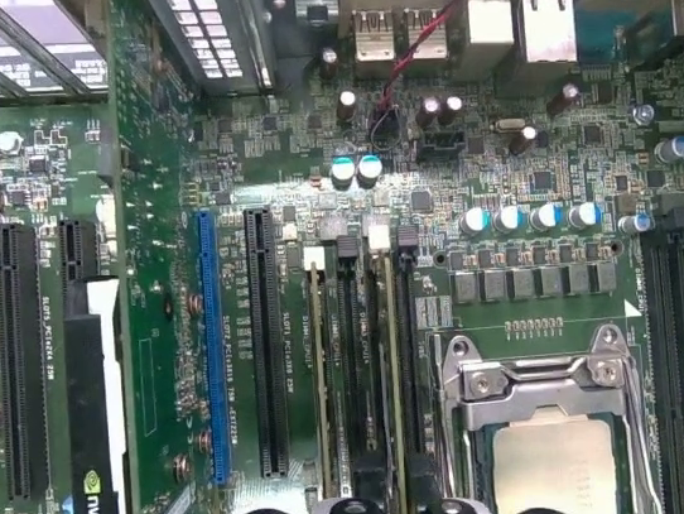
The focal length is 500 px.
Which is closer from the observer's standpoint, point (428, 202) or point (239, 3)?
point (239, 3)

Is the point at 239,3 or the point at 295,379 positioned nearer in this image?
the point at 239,3

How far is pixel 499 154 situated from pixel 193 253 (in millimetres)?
113

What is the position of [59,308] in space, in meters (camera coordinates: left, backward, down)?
(0.096, -0.173, 0.018)

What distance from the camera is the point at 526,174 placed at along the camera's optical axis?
18.3 cm

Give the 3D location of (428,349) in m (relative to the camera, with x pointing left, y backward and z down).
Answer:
(-0.031, -0.176, 0.033)

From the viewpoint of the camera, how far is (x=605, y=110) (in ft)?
0.613

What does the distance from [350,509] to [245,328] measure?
83mm

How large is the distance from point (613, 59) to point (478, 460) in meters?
0.157

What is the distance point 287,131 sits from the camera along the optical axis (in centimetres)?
18.2

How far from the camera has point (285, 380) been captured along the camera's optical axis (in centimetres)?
17.3

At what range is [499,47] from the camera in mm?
161

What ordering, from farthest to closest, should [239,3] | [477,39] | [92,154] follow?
1. [92,154]
2. [477,39]
3. [239,3]

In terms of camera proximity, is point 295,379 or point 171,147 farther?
point 295,379

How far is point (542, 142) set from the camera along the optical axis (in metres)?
0.184

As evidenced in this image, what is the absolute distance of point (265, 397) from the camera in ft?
0.556

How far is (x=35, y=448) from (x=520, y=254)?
0.180 metres

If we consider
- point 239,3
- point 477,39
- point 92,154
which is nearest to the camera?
point 239,3

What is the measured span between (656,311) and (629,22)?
0.105 metres

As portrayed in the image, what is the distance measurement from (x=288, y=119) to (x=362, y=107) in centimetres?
2.7

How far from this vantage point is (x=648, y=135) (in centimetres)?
18.6

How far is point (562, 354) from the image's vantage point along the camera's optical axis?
0.177m

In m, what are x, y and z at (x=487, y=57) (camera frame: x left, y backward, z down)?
(-0.049, -0.167, -0.066)
